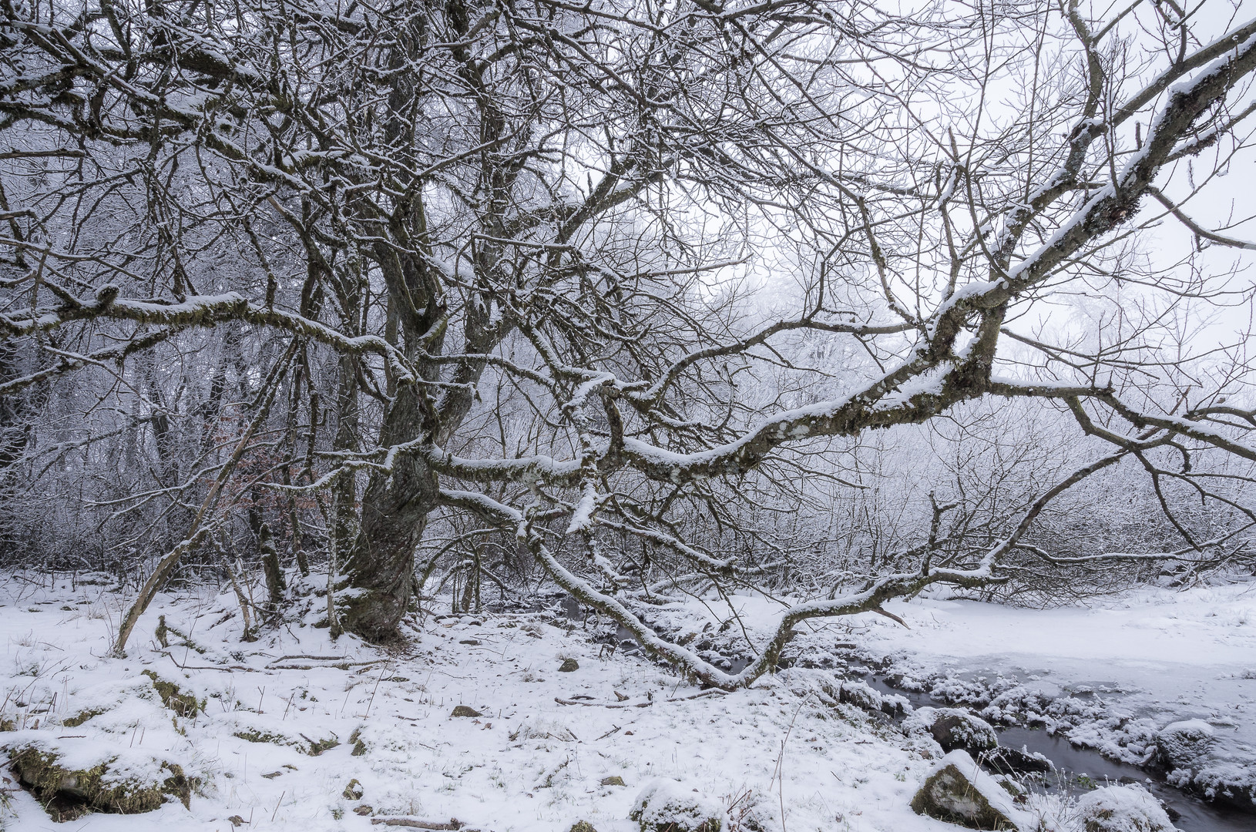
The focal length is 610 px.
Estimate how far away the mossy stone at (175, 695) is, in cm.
312.1
